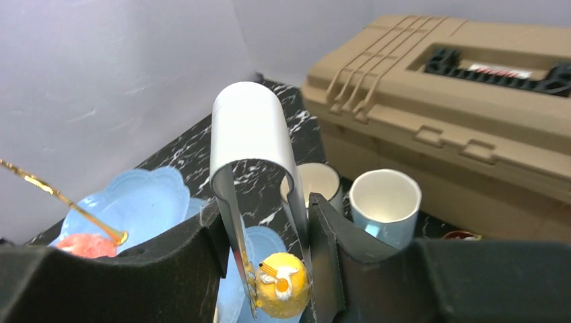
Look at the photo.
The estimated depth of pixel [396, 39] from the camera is 40.7 centimeters.
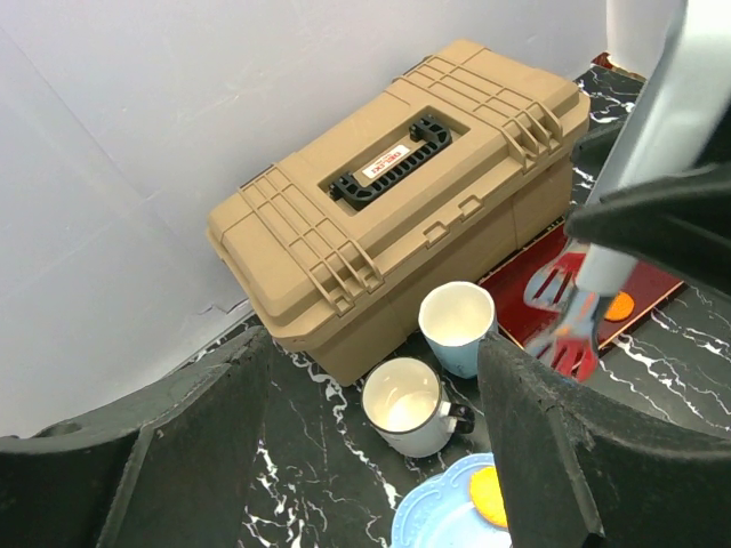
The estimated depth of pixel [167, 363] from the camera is 78.2 centimeters.
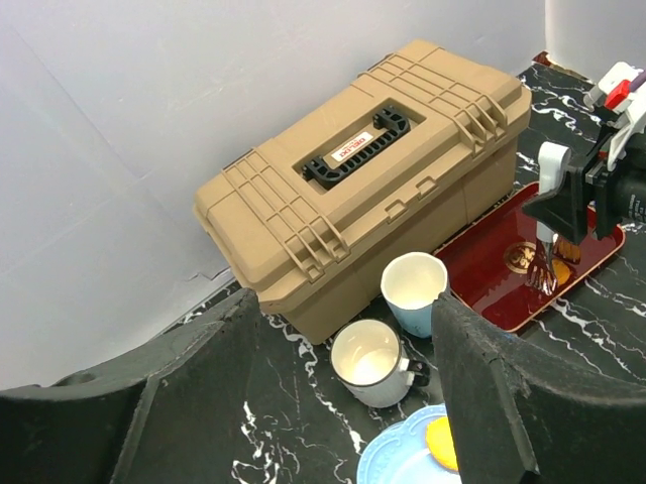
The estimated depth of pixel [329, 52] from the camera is 67.9 centimeters.
